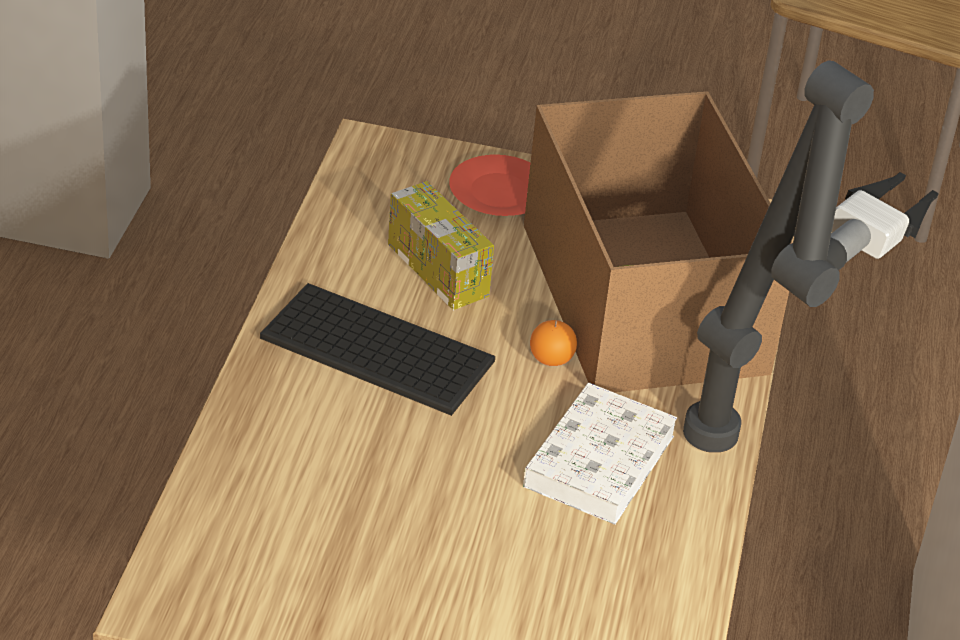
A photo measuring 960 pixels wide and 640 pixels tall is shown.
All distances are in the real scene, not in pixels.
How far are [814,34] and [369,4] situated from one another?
3.436 feet

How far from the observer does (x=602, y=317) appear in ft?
9.35

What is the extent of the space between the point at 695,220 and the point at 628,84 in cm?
166.9

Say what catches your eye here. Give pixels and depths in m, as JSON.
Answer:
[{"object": "plate", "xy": [492, 184], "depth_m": 3.275}, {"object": "keyboard", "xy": [378, 348], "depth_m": 2.945}]

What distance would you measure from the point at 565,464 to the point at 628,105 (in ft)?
1.99

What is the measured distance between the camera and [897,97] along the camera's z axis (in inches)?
192.25

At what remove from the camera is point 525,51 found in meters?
4.92

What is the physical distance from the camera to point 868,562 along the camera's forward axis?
3747mm

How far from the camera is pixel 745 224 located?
118.66 inches

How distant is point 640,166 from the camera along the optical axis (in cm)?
318.0

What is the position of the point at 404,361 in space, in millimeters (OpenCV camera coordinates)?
(-103, 57, 2929)

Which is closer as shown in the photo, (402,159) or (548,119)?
(548,119)

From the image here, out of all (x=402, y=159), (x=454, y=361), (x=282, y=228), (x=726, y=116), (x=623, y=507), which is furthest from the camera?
(x=726, y=116)

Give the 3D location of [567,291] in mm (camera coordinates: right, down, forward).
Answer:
(123, -40, 3005)

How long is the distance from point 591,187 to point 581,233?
29.0cm

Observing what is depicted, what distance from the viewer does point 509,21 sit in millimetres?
5012

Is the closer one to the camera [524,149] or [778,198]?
[778,198]

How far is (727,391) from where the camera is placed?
9.201 feet
